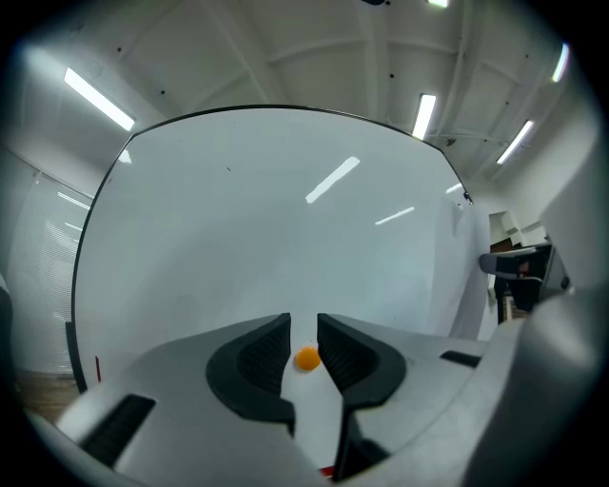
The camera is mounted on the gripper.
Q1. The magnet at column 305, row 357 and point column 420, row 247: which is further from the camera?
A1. point column 420, row 247

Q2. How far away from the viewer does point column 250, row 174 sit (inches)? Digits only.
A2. 8.8

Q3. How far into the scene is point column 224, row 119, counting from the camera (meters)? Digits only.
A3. 0.273

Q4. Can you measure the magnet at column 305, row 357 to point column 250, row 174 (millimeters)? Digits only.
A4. 286

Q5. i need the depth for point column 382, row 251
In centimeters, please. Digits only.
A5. 21.3

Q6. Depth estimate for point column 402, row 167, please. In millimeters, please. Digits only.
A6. 305

